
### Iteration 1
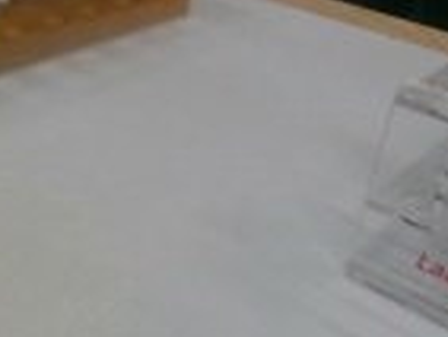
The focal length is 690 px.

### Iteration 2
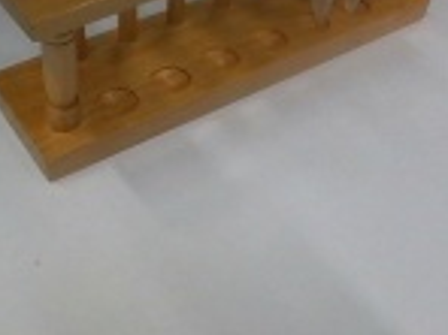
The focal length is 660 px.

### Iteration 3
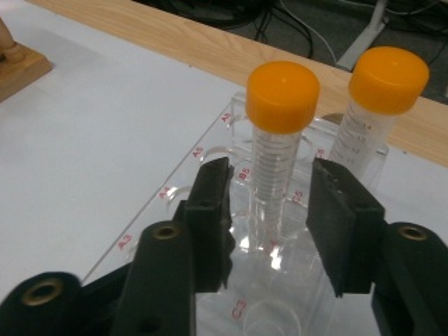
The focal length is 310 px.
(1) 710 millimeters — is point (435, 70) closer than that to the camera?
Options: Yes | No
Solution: No
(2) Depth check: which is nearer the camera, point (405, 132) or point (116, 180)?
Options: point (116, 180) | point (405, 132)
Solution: point (116, 180)
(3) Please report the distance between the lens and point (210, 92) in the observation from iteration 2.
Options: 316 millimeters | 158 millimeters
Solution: 316 millimeters
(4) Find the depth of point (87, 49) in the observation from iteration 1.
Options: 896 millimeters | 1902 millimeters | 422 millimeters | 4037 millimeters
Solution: 422 millimeters
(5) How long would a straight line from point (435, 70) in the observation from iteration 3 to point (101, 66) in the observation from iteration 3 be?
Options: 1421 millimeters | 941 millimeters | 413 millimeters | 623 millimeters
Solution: 1421 millimeters
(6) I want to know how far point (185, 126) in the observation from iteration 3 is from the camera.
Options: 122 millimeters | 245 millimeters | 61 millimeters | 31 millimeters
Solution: 245 millimeters
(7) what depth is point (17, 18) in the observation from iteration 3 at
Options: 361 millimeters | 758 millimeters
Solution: 361 millimeters
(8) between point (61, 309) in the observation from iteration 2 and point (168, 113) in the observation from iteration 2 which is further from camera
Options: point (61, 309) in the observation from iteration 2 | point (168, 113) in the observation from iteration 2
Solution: point (168, 113) in the observation from iteration 2
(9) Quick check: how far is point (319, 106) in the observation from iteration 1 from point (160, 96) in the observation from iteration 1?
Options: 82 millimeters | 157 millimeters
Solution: 82 millimeters
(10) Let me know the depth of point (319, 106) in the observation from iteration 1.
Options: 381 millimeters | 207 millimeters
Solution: 381 millimeters
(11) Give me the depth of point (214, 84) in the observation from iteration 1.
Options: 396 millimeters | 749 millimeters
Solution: 396 millimeters
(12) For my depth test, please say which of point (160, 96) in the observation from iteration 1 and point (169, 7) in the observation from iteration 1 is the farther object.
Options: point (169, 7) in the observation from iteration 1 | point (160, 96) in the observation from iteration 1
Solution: point (169, 7) in the observation from iteration 1
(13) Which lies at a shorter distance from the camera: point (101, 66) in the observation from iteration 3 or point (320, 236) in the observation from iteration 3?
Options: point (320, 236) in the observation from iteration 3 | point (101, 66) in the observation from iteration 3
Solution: point (320, 236) in the observation from iteration 3
